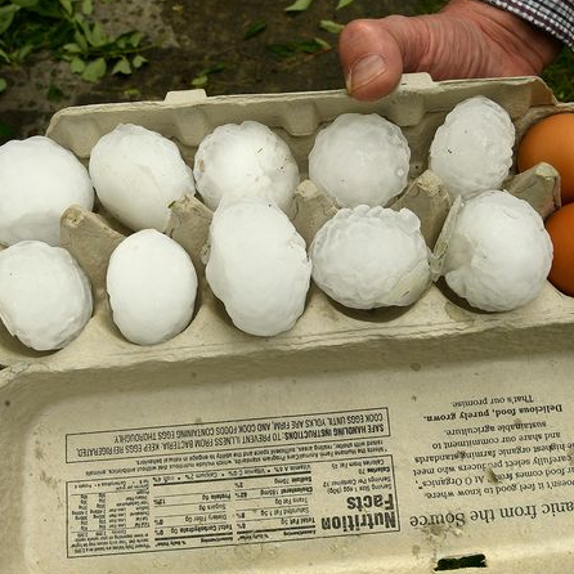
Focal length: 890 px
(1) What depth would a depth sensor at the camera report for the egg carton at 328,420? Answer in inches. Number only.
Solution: 15.4
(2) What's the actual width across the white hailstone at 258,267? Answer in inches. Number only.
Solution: 2.1
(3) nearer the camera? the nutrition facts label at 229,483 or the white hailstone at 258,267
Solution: white hailstone
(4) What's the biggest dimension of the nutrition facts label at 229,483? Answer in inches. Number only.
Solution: 5.5
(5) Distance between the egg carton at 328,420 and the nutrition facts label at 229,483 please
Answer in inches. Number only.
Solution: 2.0
